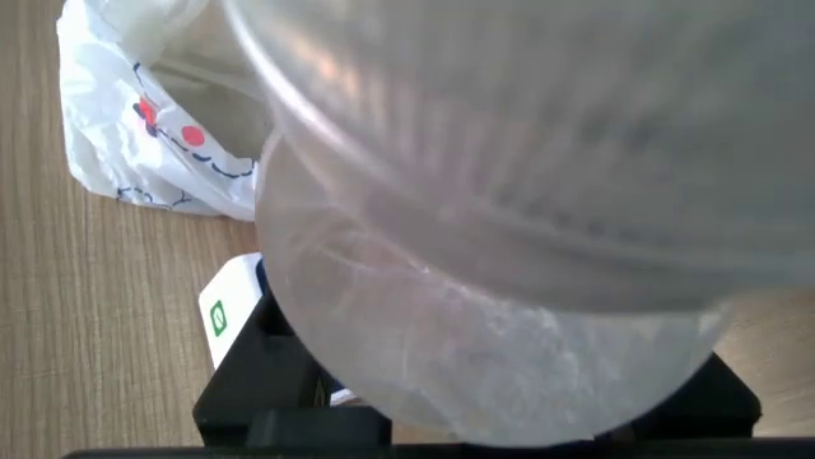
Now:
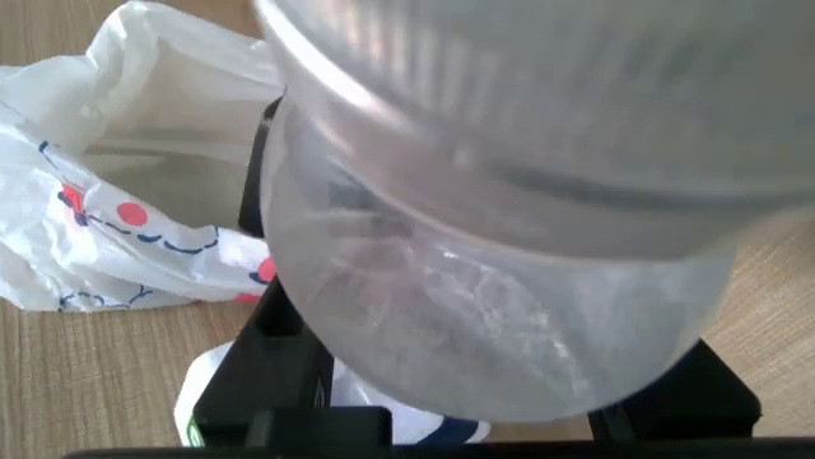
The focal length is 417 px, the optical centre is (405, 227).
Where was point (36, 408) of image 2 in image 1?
[98, 269]
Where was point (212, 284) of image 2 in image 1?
[244, 206]
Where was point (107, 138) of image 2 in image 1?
[162, 57]
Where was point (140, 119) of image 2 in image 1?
[190, 44]
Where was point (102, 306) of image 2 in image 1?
[149, 203]
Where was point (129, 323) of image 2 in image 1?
[168, 221]
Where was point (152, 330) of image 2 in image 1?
[184, 231]
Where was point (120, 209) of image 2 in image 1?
[184, 130]
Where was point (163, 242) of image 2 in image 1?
[211, 164]
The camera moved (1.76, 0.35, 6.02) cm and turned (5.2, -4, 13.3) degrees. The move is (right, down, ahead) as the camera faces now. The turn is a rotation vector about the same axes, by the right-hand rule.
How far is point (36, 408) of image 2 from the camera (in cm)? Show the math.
In image 1: (98, 269)
Lens distortion: small
Corrected for the turn = (98, 269) rotated by (-5.2, 4, -13.3) degrees = (156, 369)
Shift in x = 156 - 36 = 120 px
Pixels from centre = 156 - 405 = -249 px
Depth = (focal length * move right - pixels from centre * move ahead) / shift = (417 * 1.76 - (-249) * 6.02) / 120 = (733.92 - (-1498.98)) / 120 = 2232.9 / 120 = 18.6 cm
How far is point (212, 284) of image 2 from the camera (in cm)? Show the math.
In image 1: (244, 206)
Lens distortion: small
Corrected for the turn = (244, 206) rotated by (-5.2, 4, -13.3) degrees = (280, 277)
Shift in x = 280 - 212 = 68 px
Pixels from centre = 280 - 405 = -125 px
Depth = (focal length * move right - pixels from centre * move ahead) / shift = (417 * 1.76 - (-125) * 6.02) / 68 = (733.92 - (-752.5)) / 68 = 1486.42 / 68 = 21.9 cm
